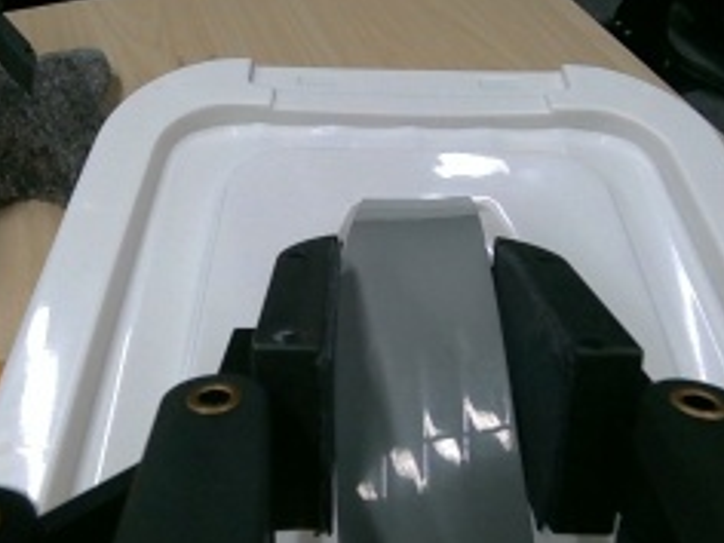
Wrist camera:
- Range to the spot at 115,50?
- 503mm.
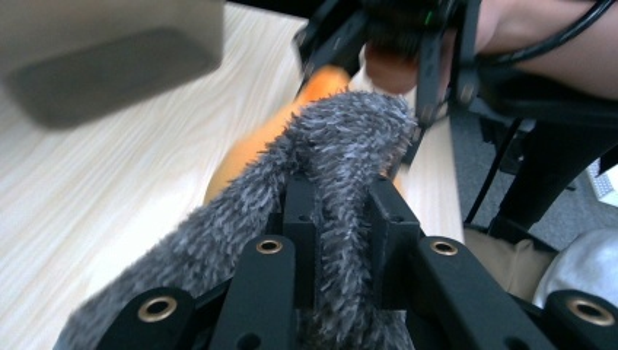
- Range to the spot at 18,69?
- 276mm.
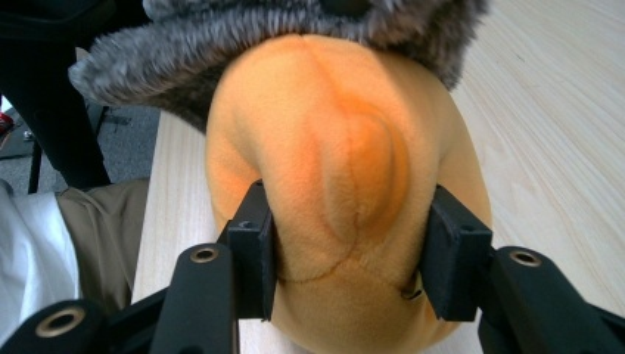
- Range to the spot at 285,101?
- 76mm.
